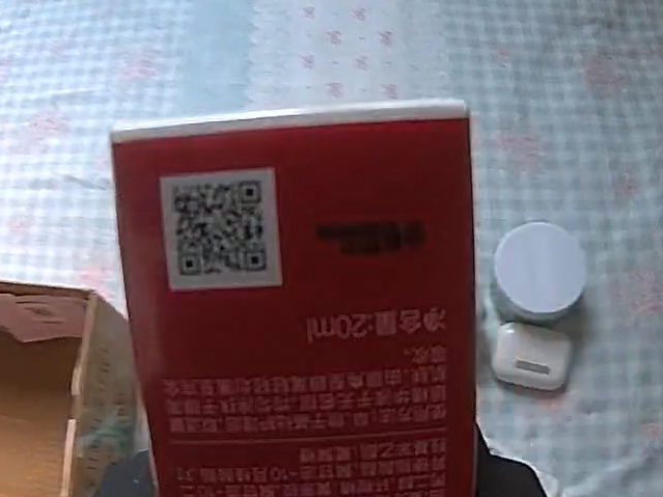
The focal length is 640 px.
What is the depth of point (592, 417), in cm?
42.2
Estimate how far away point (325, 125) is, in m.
0.067
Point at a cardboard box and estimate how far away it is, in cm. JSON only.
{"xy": [29, 426], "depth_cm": 45.2}
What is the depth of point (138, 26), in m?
0.596
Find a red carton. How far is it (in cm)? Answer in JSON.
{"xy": [300, 253], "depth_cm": 6.9}
